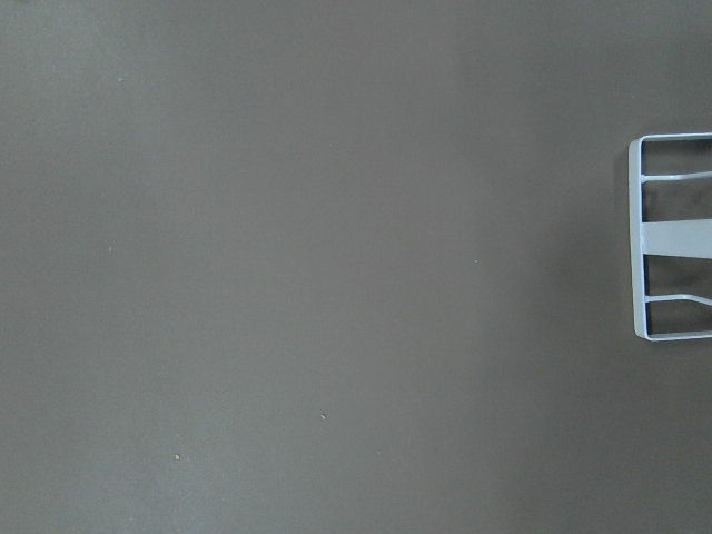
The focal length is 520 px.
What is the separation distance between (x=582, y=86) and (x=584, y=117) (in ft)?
0.07

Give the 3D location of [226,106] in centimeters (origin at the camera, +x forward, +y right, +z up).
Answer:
(36.2, -9.1, 11.5)

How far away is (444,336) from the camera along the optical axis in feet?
1.19

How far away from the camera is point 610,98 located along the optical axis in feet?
1.14

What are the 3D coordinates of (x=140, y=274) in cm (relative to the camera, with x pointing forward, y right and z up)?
(36.9, -15.4, -0.3)

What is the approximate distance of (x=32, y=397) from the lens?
1.238ft

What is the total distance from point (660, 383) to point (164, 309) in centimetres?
35.1

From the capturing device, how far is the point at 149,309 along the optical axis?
1.213 feet

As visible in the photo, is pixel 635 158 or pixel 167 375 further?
pixel 167 375

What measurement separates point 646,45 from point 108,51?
370 mm

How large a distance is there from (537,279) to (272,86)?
22.7 centimetres

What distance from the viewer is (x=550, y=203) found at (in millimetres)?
352

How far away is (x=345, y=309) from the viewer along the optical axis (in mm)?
363

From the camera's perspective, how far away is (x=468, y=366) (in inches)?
14.20

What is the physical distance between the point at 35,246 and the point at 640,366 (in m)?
0.43

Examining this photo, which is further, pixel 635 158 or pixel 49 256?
pixel 49 256

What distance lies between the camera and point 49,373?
1.233 feet

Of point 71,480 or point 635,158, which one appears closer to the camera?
point 635,158

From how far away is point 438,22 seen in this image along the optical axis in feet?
1.15

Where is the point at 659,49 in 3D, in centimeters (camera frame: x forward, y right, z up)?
(34.6, 20.4, 14.9)

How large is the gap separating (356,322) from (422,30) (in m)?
0.20
